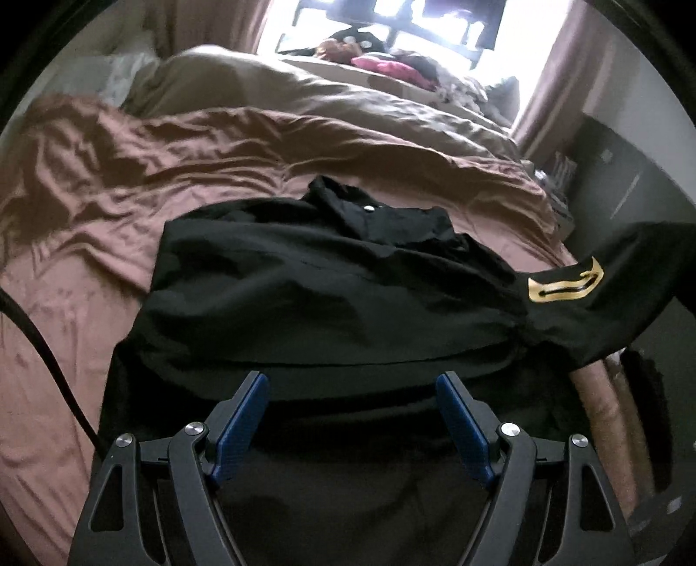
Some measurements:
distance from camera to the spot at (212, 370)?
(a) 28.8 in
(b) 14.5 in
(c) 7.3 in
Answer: c
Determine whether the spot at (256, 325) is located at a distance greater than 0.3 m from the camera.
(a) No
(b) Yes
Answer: a
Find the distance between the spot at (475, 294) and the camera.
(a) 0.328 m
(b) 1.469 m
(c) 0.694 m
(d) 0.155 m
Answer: a
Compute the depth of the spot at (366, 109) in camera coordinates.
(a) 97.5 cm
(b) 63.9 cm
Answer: b
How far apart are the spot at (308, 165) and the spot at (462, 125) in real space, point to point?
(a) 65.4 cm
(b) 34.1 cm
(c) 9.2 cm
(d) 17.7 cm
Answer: a
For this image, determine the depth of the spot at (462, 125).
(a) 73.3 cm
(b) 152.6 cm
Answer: a
